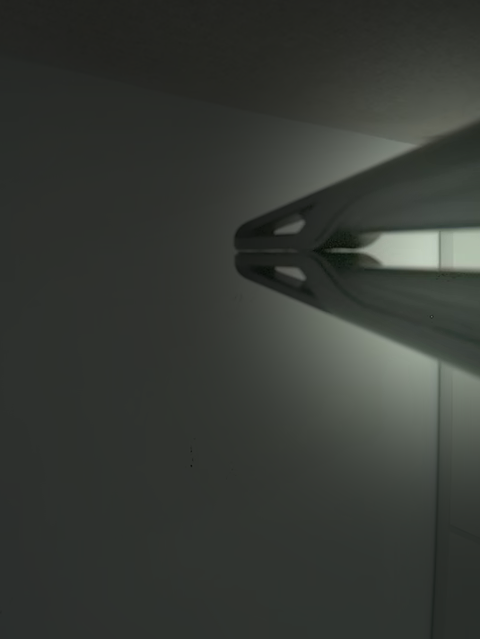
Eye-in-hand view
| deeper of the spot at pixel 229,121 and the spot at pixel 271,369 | The spot at pixel 271,369. |
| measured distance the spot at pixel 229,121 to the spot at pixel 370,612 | 1063 millimetres. |
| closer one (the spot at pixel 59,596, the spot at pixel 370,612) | The spot at pixel 59,596. |
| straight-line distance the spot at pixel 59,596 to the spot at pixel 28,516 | 129 millimetres. |
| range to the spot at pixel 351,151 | 835 millimetres. |
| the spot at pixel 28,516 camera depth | 585 millimetres. |
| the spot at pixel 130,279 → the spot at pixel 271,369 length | 308 millimetres. |
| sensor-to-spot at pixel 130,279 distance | 614 millimetres. |
